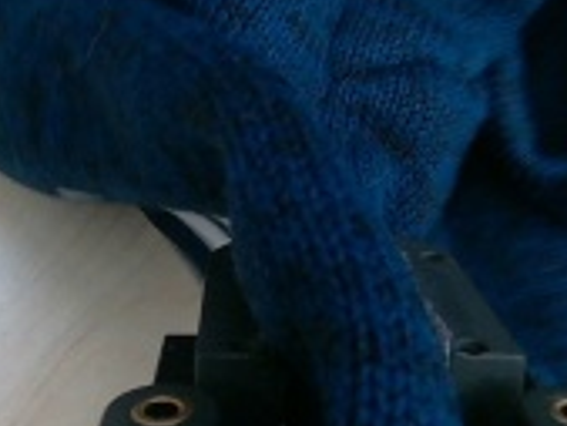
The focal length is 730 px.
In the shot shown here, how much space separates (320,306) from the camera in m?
0.074

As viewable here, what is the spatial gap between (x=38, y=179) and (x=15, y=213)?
0.032m

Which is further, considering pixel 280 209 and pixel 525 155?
pixel 525 155

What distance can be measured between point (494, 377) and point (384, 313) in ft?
0.051

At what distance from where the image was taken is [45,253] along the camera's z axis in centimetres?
14.8

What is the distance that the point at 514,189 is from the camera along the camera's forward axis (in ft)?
0.548

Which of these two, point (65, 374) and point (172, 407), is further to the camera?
point (65, 374)

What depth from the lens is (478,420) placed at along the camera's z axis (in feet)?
0.254

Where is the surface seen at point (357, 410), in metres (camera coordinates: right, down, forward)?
(0.007, 0.018, 0.067)

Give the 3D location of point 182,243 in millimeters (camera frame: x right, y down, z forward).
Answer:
(-21, 6, 152)

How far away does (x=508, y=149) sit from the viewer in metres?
0.164

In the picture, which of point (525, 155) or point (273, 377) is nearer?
point (273, 377)

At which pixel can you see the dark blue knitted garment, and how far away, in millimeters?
(357,353), 70 millimeters

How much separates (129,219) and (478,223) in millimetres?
78

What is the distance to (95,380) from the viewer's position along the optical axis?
0.143 metres

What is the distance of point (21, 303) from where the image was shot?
0.143 meters

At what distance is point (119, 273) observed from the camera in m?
0.151
